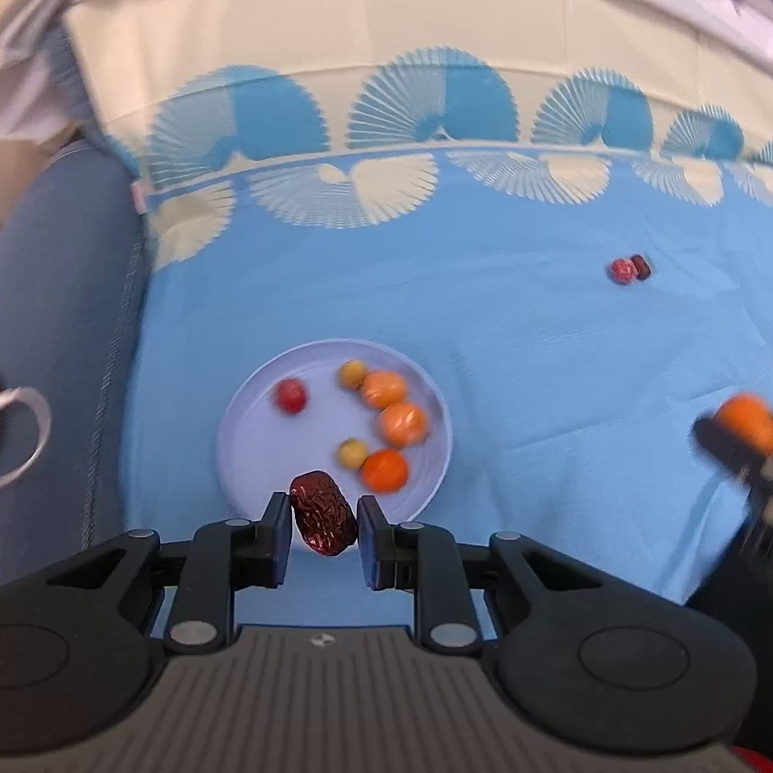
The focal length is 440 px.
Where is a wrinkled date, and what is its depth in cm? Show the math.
Position in the image: (327, 524)
Edge pixels: (305, 474), (339, 553)
Size in pixels = √((339 − 305)² + (553 − 474)²) = 86 px
True size ≈ 2.9 cm
Depth = focal length × true size ÷ size in pixels = 440 × 2.9 ÷ 86 = 14.8 cm
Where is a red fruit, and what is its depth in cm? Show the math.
Position in the image: (291, 390)
Edge pixels: (286, 378), (295, 413)
Size in pixels = √((295 − 286)² + (413 − 378)²) = 36 px
True size ≈ 3.3 cm
Depth = focal length × true size ÷ size in pixels = 440 × 3.3 ÷ 36 = 40.3 cm
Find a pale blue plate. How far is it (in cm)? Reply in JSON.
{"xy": [264, 446], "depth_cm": 39.0}
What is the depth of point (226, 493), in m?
0.38
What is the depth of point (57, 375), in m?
0.34
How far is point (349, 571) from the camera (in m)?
0.33
